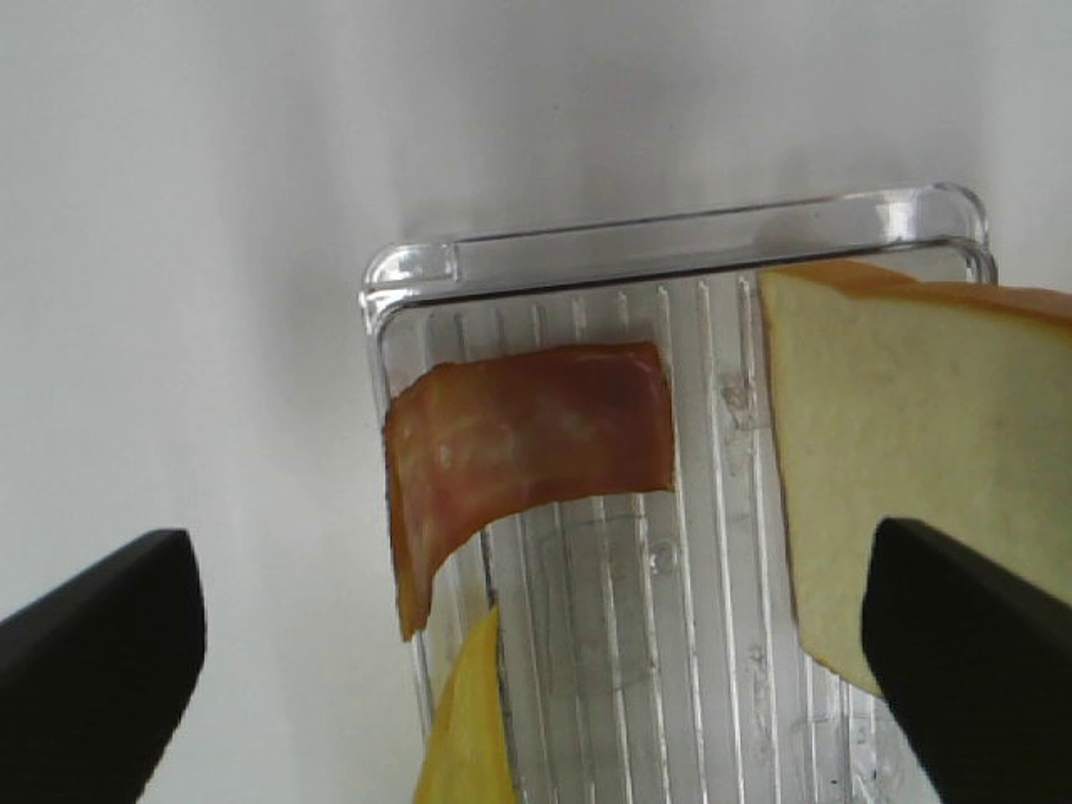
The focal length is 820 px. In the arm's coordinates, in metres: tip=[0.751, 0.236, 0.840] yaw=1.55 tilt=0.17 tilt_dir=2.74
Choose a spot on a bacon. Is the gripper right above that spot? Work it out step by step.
Bacon: pixel (493, 439)
Spot straight below the gripper: (500, 406)
Error right in the picture ≈ -0.002 m
Error up in the picture ≈ -0.009 m
Picture right, in the arm's axes = (cos(yaw), sin(yaw)) = (cos(1.55), sin(1.55)) = (0.021, 1.000)
Picture up, in the arm's axes = (-sin(yaw), cos(yaw)) = (-1.000, 0.021)
Move = error right * picture right + error up * picture up = -0.002 * (0.021, 1.000) + (-0.009) * (-1.000, 0.021) = (0.009, -0.002) m
New position = tip + move = (0.751, 0.236) + (0.009, -0.002) = (0.760, 0.234) m
Length of the move = sqrt(0.009^2 + (-0.002)^2) = 0.009 m
Lined up (within 0.02 m)? 0.009 < 0.02, so yes
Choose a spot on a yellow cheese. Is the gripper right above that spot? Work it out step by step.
Yellow cheese: pixel (466, 766)
Spot straight below the gripper: (500, 406)
Error right in the picture ≈ -0.008 m
Error up in the picture ≈ -0.080 m
Picture right, in the arm's axes = (cos(yaw), sin(yaw)) = (cos(1.55), sin(1.55)) = (0.021, 1.000)
Picture up, in the arm's axes = (-sin(yaw), cos(yaw)) = (-1.000, 0.021)
Move = error right * picture right + error up * picture up = -0.008 * (0.021, 1.000) + (-0.080) * (-1.000, 0.021) = (0.080, -0.010) m
New position = tip + move = (0.751, 0.236) + (0.080, -0.010) = (0.831, 0.226) m
Length of the move = sqrt(0.080^2 + (-0.010)^2) = 0.081 m
Lined up (within 0.02 m)? 0.081 >= 0.02, so no
